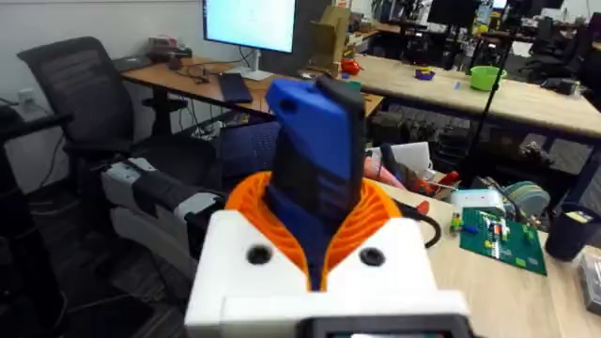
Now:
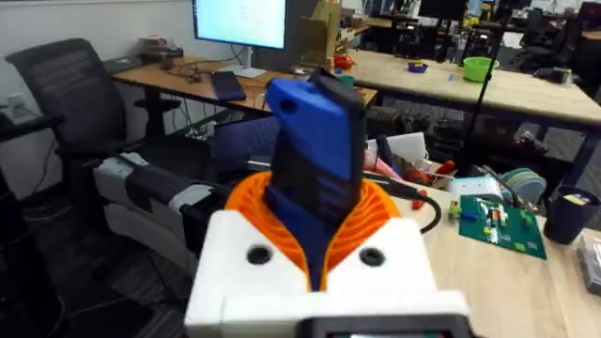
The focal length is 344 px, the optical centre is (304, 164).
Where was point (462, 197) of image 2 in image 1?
[464, 209]
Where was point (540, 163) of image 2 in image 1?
[545, 176]
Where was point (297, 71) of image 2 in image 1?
[304, 75]
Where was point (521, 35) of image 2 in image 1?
[530, 44]
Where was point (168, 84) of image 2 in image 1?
[176, 85]
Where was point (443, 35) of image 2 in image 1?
[452, 42]
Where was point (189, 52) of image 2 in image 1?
[197, 52]
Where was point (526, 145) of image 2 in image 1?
[531, 156]
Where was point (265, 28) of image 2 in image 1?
[273, 31]
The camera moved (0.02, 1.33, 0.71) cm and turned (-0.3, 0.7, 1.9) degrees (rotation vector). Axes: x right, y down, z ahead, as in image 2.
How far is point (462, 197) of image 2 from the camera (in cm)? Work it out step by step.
Same point in image 1: (464, 209)
Lens distortion: small
Corrected for the turn = (464, 209) rotated by (0.3, -0.7, -1.9) degrees = (460, 202)
Shift in y = 202 - 197 = 5 px, too small to triangulate
Depth by eye ~ 83.6 cm
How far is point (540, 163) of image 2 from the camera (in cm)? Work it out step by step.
Same point in image 1: (545, 176)
Lens distortion: small
Corrected for the turn = (545, 176) rotated by (0.3, -0.7, -1.9) degrees = (539, 166)
Shift in y = 166 - 163 = 3 px, too small to triangulate
Depth by eye ~ 190.2 cm
